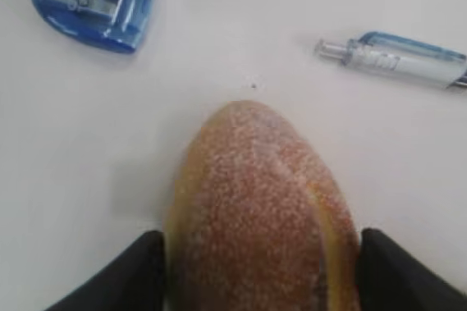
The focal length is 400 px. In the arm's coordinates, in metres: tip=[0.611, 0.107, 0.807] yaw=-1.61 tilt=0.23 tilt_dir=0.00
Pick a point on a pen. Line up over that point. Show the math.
Pen: pixel (380, 53)
Where the gripper would land: (261, 259)
Gap right in the picture ≈ 0.043 m
Gap up in the picture ≈ 0.065 m
Picture right, in the arm's axes = (cos(yaw), sin(yaw)) = (cos(-1.61), sin(-1.61)) = (-0.039, -0.999)
Picture up, in the arm's axes = (-sin(yaw), cos(yaw)) = (0.999, -0.039)
Move = gap right × picture right + gap up × picture up = 0.043 × (-0.039, -0.999) + 0.065 × (0.999, -0.039) = (0.063, -0.045) m
Target = tip + move = (0.611, 0.107) + (0.063, -0.045) = (0.674, 0.062) m
Length of the move = √(0.063² + (-0.045)²) = 0.077 m
Lined up already (within 0.02 m)? 0.077 ≥ 0.02, so no
